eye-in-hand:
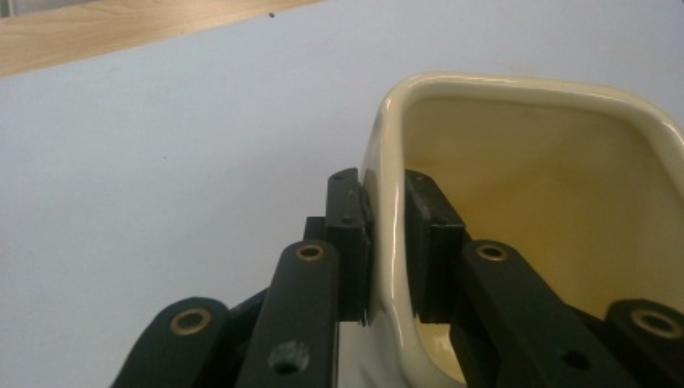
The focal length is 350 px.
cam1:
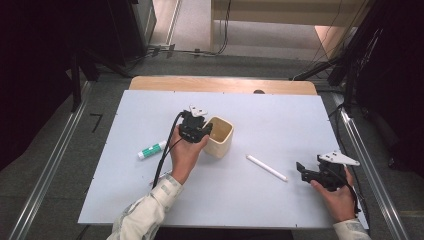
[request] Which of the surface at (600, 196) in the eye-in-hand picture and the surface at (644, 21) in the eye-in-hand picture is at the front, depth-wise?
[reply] the surface at (600, 196) in the eye-in-hand picture
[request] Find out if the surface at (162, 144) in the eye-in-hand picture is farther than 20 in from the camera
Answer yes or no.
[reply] no
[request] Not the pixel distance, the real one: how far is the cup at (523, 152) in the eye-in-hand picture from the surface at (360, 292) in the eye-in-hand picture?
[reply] 2.6 in
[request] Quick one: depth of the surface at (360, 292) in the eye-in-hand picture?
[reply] 3.0 in
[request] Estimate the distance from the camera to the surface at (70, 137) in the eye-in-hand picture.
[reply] 8.1 in
